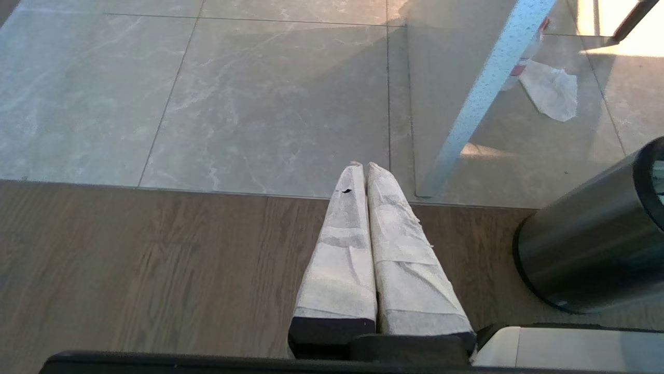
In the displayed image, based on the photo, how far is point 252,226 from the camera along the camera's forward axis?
769 millimetres

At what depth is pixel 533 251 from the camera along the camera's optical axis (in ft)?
2.254

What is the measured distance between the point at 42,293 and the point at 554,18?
159.7 centimetres

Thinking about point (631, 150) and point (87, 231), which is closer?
point (87, 231)

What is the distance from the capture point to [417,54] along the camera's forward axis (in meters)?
0.879

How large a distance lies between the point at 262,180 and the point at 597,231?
2.199 feet

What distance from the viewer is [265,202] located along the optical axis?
796 millimetres

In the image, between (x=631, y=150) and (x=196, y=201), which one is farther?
(x=631, y=150)

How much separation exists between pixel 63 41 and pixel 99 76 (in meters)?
0.209

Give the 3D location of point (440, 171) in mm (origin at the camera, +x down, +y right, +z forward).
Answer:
(-43, 222, 687)

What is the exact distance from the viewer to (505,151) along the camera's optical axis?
865 millimetres

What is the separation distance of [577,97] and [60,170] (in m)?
1.388

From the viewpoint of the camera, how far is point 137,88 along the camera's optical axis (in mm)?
948

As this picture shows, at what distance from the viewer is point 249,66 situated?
99.0 centimetres

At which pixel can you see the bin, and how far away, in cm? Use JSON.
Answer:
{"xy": [586, 244], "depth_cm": 57.5}

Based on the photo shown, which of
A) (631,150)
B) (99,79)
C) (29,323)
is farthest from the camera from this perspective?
(99,79)

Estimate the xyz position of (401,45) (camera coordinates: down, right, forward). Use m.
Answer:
(-0.448, 0.217, 1.032)

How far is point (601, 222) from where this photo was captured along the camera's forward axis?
53.8 centimetres
